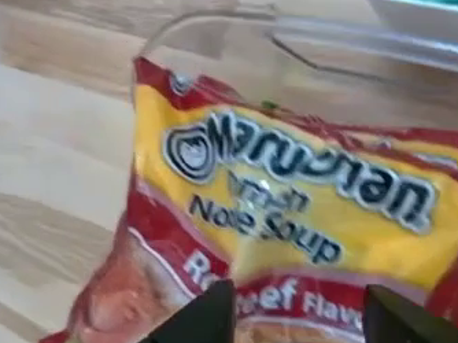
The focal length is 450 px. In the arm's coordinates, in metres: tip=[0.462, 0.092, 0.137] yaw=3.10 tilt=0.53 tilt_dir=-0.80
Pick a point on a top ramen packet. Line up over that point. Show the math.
Top ramen packet: pixel (299, 259)
Going straight down, the gripper lands at: (323, 290)
Error right in the picture ≈ -0.006 m
Error up in the picture ≈ 0.009 m
Picture right, in the arm's axes = (cos(yaw), sin(yaw)) = (cos(3.10), sin(3.10)) = (-0.999, 0.042)
Picture up, in the arm's axes = (-sin(yaw), cos(yaw)) = (-0.042, -0.999)
Move = error right * picture right + error up * picture up = -0.006 * (-0.999, 0.042) + 0.009 * (-0.042, -0.999) = (0.006, -0.009) m
Target = tip + move = (0.462, 0.092) + (0.006, -0.009) = (0.468, 0.083) m
Length of the move = sqrt(0.006^2 + (-0.009)^2) = 0.011 m
Lined up already (within 0.02 m)? 0.011 < 0.02, so yes
